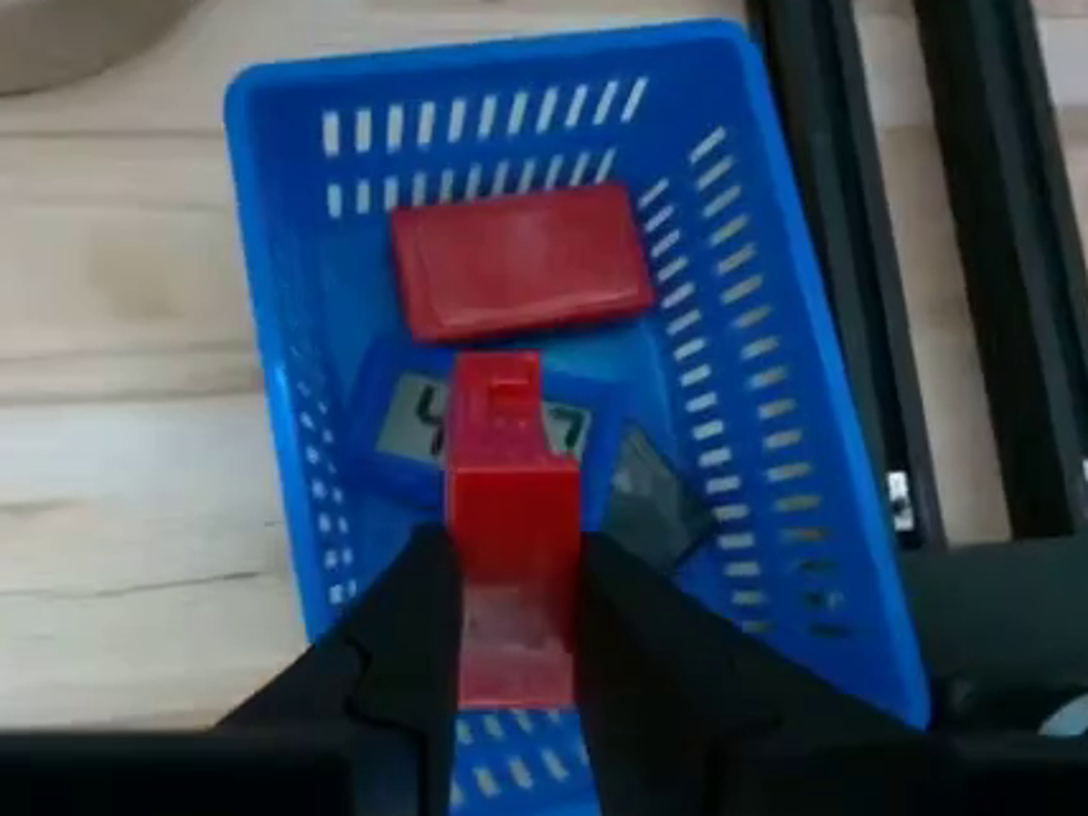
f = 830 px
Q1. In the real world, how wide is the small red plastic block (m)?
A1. around 0.014 metres

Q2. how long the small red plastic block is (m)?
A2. around 0.047 metres

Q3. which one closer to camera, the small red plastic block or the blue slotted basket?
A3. the small red plastic block

